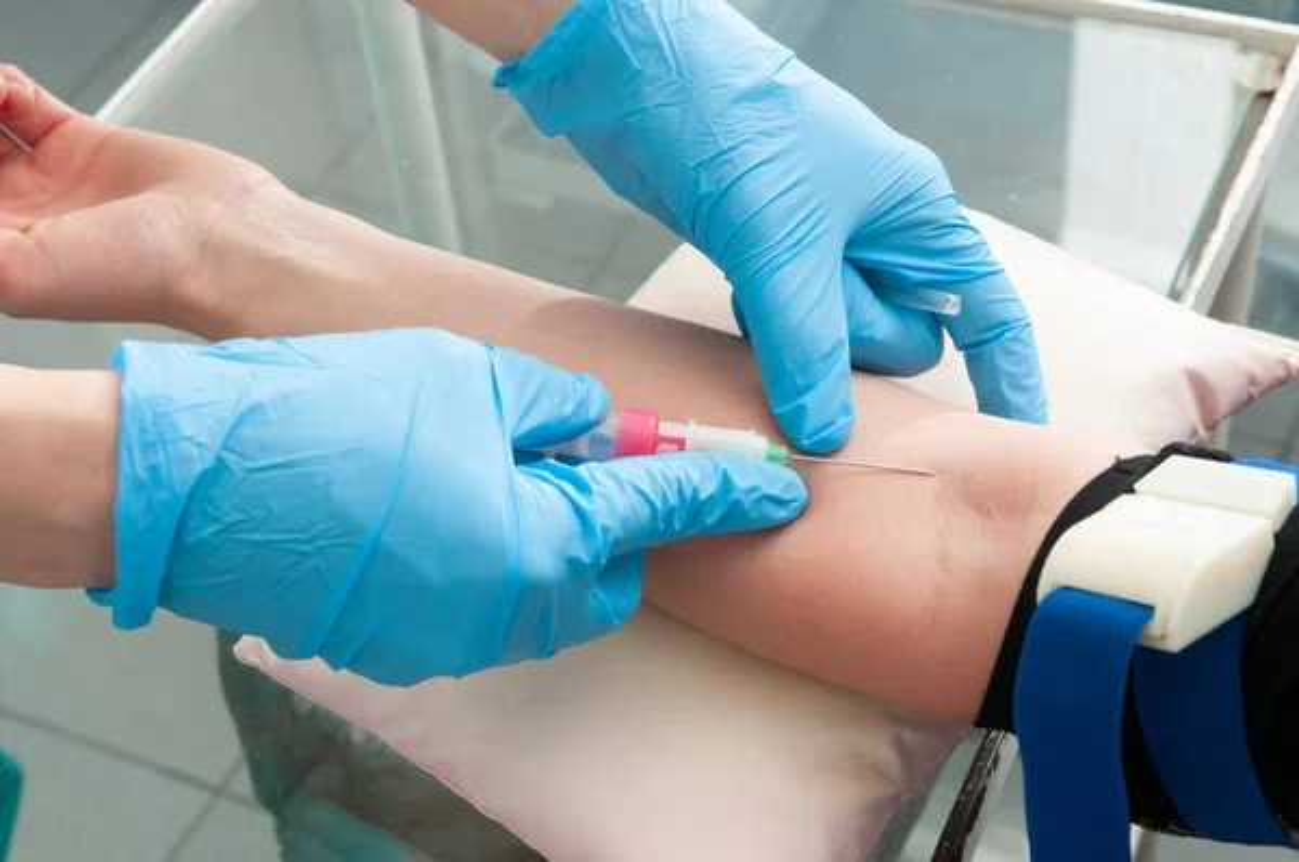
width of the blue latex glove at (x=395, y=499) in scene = 0.086 m
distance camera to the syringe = 0.562 m
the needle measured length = 0.040 m
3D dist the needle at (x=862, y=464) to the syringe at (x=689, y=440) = 0.048 m
